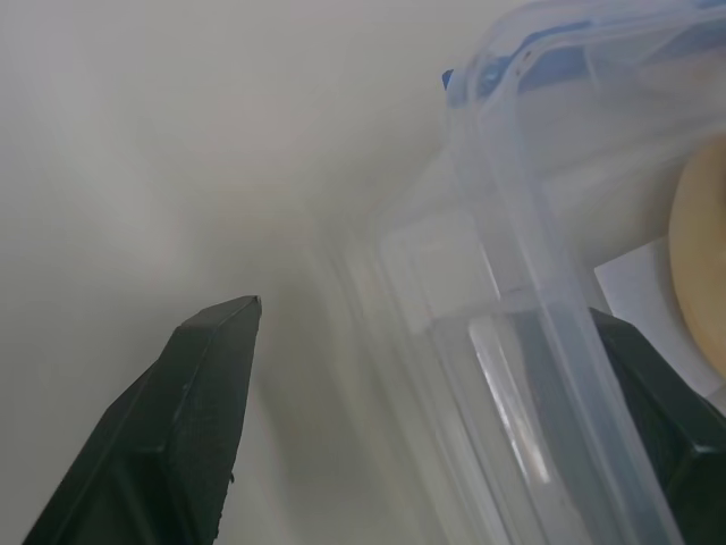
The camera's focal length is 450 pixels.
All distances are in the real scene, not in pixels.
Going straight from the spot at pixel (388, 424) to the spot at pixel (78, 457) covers 7.7 cm.
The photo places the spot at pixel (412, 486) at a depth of 11.8 cm.
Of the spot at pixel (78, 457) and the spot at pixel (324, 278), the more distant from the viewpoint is the spot at pixel (324, 278).
